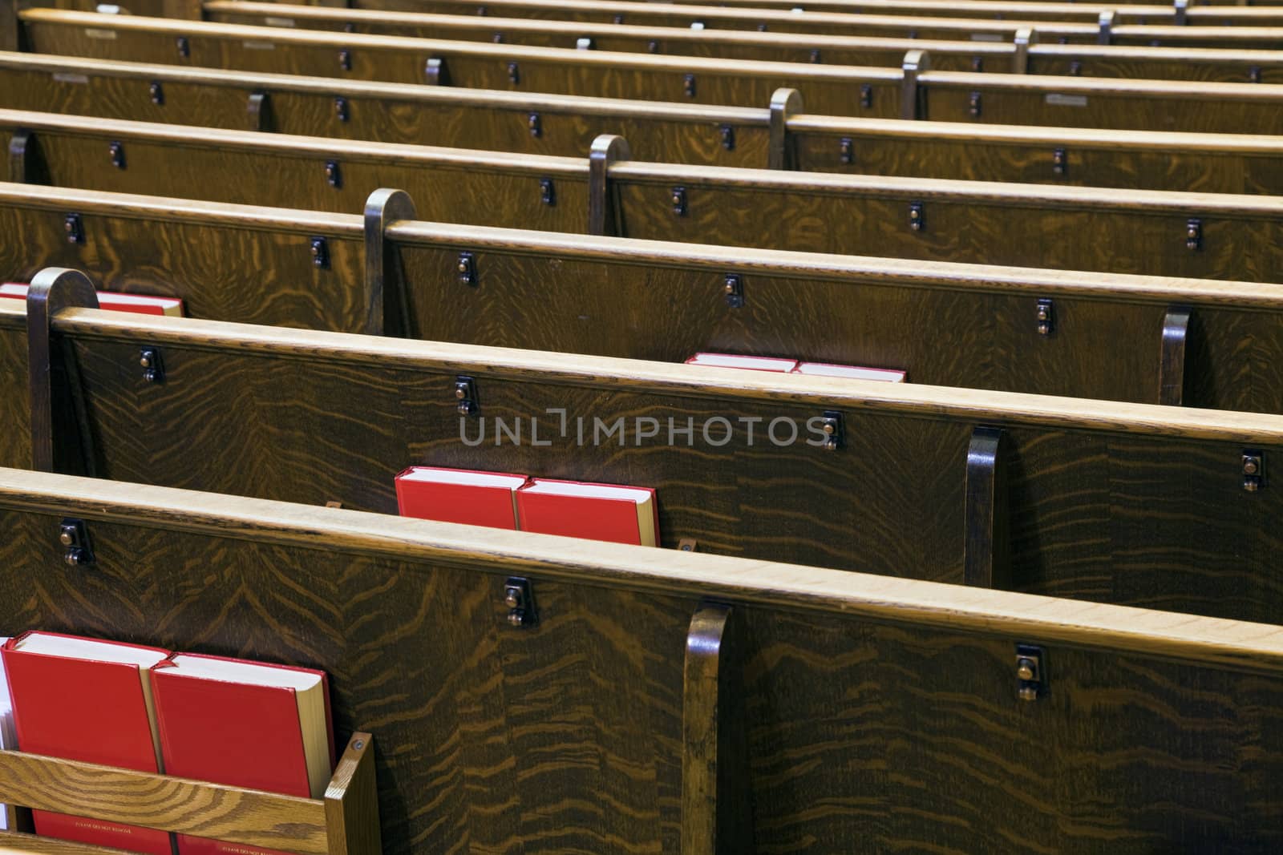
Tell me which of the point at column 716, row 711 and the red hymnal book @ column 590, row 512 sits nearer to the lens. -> point at column 716, row 711
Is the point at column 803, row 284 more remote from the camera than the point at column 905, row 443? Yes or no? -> Yes.
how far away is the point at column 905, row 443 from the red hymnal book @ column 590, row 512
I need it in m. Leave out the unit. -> 0.39
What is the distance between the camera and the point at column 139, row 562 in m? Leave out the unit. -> 2.31
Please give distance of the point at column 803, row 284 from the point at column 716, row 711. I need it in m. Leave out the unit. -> 0.98
